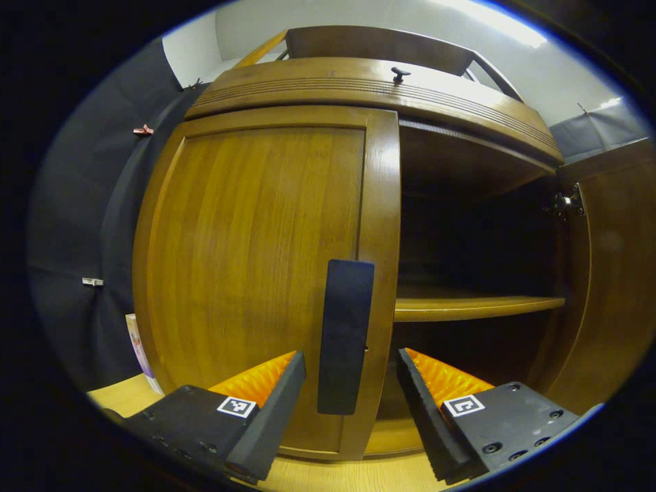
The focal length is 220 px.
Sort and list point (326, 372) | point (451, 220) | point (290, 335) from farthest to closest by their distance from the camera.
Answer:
1. point (451, 220)
2. point (290, 335)
3. point (326, 372)

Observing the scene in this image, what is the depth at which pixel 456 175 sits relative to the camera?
0.32m

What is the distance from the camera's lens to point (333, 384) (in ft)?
0.44

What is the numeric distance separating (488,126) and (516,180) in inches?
5.89

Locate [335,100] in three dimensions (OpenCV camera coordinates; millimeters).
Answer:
(3, -188, 197)

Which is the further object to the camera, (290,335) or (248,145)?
(248,145)

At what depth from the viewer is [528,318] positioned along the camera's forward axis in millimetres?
231

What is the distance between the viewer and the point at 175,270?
0.18 m

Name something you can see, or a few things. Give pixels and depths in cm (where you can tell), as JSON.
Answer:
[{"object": "shoe cabinet", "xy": [378, 85], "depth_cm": 19.8}, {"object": "hinge", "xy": [567, 201]}]

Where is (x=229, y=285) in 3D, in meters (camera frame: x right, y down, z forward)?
(-0.090, 0.040, 0.182)

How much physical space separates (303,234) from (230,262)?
0.07 meters

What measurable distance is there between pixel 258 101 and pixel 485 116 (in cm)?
29.3

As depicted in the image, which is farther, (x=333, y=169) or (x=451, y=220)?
(x=451, y=220)

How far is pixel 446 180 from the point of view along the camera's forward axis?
356mm

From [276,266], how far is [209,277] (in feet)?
0.23

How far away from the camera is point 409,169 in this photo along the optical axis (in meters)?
0.34

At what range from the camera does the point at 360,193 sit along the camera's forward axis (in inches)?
7.29

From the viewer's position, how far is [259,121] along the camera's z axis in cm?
19.7
